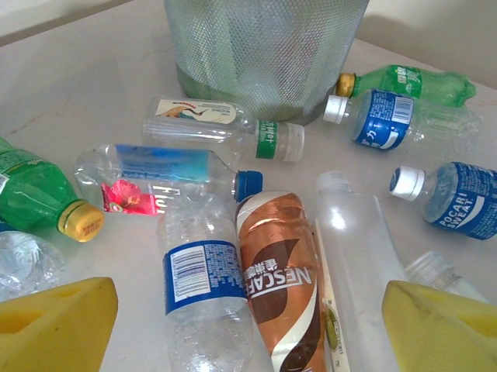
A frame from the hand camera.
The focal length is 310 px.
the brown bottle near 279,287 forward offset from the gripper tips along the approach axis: 0.079 m
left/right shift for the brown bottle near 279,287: 0.019 m to the right
